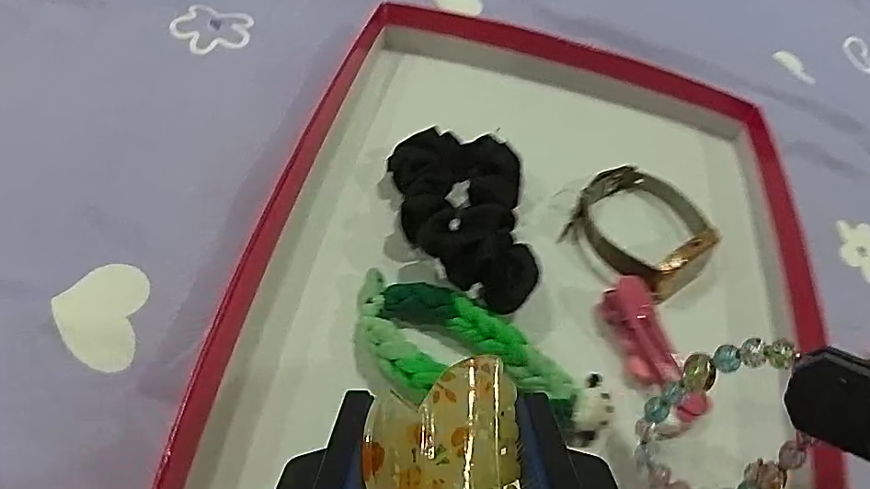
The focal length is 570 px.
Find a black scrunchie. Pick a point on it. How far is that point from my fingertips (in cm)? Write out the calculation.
Where the fingertips would meet: at (443, 413), depth ≈ 13.1 cm
Black scrunchie: at (473, 244), depth ≈ 18.7 cm
Ahead = object depth - fingertip depth = 18.7 - 13.1 = 5.6 cm
Right of the fingertips ≈ 1.0 cm
Down from the fingertips ≈ -4.2 cm
Straight-line distance = √(ahead² + right² + down²) = √(5.6² + 1.0² + (-4.2)²) = 7.1 cm
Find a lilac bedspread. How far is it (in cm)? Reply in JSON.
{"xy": [34, 90], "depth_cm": 20.4}
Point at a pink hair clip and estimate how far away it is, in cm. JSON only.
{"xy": [626, 305], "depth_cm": 19.7}
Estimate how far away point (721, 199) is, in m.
0.260
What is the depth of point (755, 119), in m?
0.267
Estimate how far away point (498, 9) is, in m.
0.309
